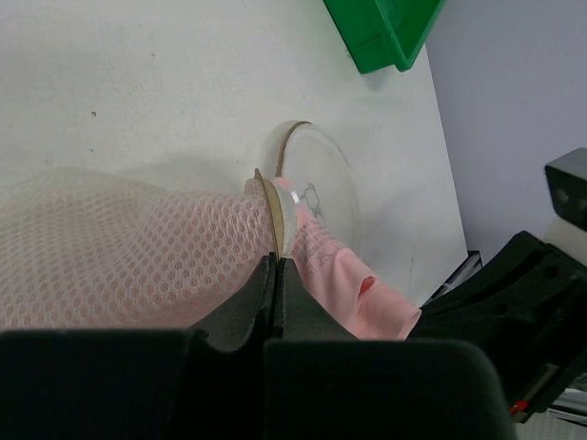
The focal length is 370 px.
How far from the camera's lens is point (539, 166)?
2.064ft

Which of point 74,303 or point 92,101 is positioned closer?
point 74,303

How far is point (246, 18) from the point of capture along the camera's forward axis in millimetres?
329

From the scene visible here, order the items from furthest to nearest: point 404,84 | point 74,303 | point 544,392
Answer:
point 404,84 > point 544,392 > point 74,303

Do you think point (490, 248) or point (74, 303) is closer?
point (74, 303)

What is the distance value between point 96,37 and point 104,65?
0.02 meters

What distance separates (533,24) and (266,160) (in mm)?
553

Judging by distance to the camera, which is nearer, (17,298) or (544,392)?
(17,298)

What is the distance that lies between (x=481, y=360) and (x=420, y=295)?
0.53 meters

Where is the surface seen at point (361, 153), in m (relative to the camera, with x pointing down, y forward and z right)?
(-0.080, 0.450, 0.083)

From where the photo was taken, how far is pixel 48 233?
190mm

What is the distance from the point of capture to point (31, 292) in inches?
6.70

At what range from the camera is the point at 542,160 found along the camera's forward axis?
2.046 ft

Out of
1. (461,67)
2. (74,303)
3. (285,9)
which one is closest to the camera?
(74,303)

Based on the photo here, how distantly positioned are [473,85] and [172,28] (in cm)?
57.9

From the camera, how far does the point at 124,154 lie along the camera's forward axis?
23.3 centimetres

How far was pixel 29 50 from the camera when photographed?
20.0 cm

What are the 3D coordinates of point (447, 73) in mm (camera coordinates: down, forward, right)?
(-272, 686, 287)

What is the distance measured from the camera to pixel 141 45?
250 millimetres

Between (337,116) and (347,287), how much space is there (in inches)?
11.43

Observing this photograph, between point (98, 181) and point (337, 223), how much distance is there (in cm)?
24.1

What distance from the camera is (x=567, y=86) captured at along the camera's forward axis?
58.1cm

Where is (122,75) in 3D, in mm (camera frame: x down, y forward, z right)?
(-93, 237, -110)
